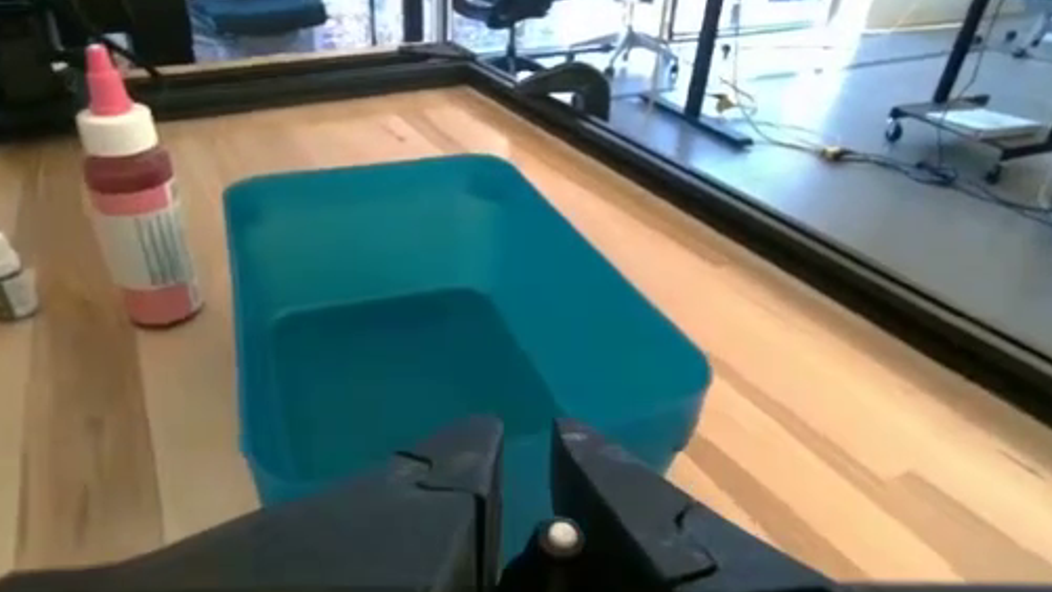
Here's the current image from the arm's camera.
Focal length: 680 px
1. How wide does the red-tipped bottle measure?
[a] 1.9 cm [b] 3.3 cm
[b] 3.3 cm
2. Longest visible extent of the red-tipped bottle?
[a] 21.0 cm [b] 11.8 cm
[b] 11.8 cm
